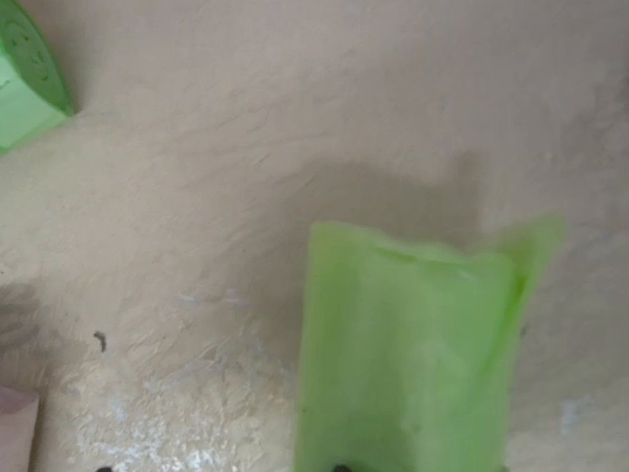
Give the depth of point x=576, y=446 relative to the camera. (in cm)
13.9
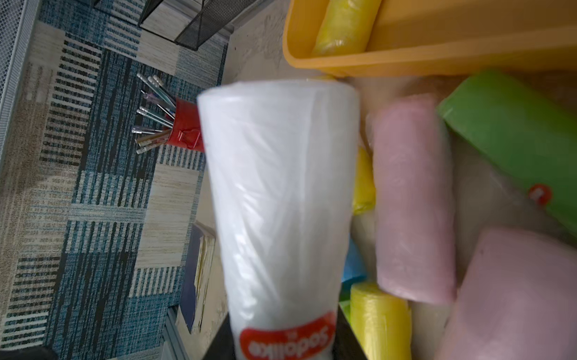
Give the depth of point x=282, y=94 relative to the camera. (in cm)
6.0
